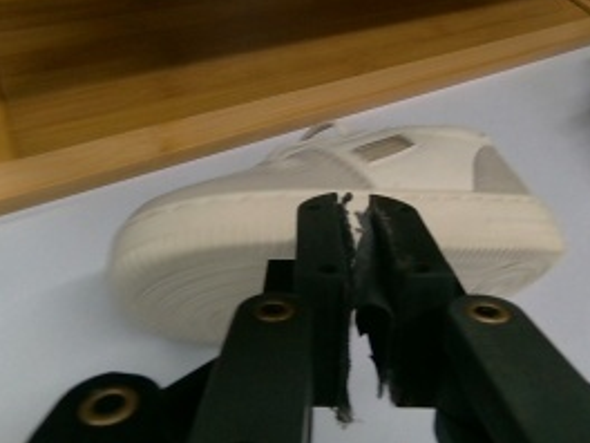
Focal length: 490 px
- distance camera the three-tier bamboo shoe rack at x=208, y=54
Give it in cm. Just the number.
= 28.0
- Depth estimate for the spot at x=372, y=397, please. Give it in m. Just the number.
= 0.180
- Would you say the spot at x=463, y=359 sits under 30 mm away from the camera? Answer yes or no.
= No.
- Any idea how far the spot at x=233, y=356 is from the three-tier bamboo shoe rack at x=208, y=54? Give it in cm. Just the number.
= 24.9
